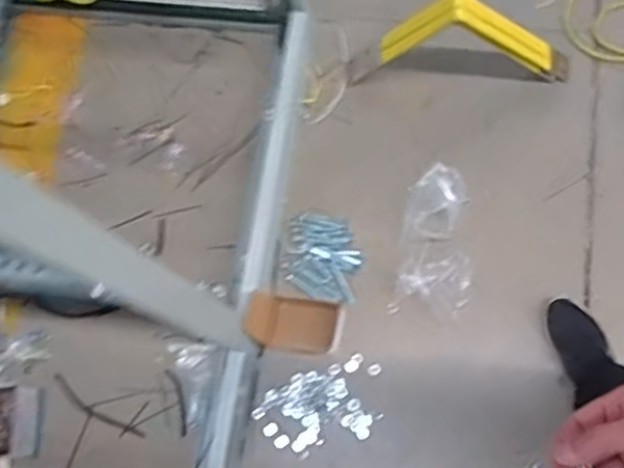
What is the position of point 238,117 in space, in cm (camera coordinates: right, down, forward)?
(-14.9, -24.2, 151.1)

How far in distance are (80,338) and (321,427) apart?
489mm

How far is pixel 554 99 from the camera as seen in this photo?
4.667 feet

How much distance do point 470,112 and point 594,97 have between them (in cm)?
26.4

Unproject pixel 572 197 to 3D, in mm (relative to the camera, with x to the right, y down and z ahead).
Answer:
(529, -75, 1352)

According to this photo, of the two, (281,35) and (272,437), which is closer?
(272,437)

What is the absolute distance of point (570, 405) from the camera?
1.208 metres

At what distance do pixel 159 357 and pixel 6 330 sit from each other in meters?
0.295

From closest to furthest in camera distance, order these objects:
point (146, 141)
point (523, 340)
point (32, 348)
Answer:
point (523, 340)
point (32, 348)
point (146, 141)

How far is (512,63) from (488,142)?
165mm

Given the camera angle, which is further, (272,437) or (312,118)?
(312,118)

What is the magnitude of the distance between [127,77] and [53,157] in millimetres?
237

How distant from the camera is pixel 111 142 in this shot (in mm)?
1545

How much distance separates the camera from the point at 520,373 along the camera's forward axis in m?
1.238

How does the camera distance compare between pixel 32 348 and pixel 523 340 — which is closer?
pixel 523 340

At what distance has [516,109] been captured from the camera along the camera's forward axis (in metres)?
1.439

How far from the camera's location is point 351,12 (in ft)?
5.537

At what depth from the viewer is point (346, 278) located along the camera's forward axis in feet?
4.397

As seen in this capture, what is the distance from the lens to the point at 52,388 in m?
1.376

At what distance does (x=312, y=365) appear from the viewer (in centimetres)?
131.1

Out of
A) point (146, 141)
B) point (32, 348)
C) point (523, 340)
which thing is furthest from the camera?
point (146, 141)

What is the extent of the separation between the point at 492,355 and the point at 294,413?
387 mm

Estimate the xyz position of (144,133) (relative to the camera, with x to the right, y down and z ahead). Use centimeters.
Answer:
(-34.5, -21.0, 155.2)
